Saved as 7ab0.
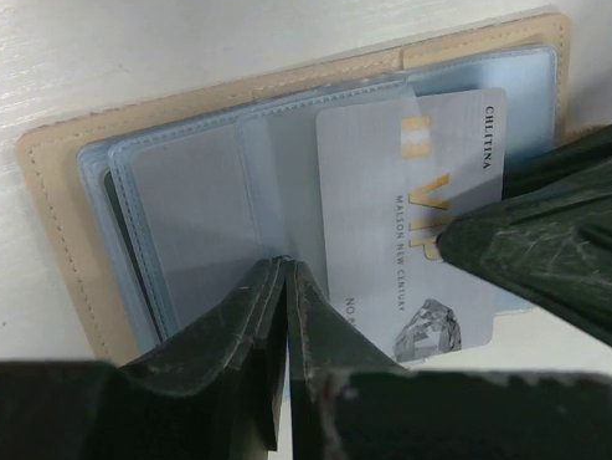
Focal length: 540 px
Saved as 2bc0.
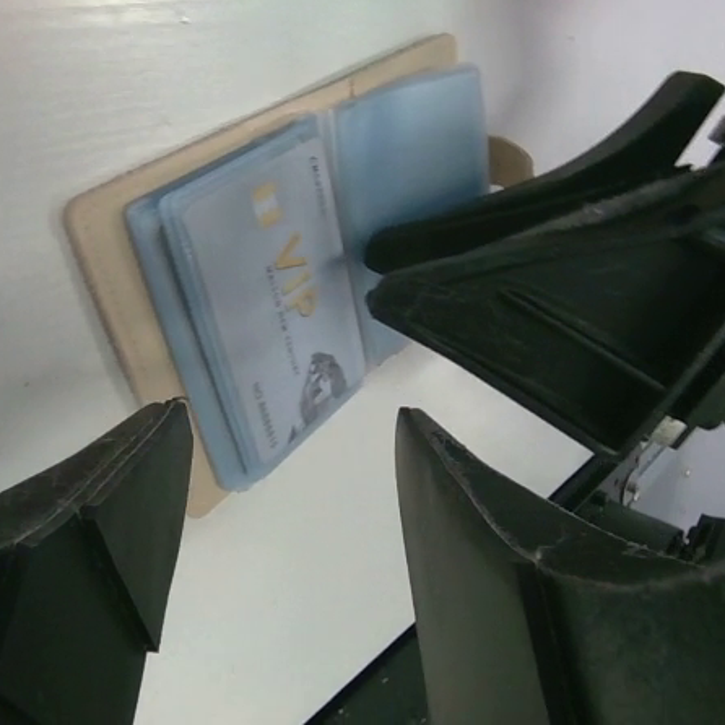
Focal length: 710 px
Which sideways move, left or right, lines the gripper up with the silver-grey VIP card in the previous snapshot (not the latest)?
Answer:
right
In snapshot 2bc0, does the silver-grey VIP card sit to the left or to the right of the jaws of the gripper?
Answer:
left
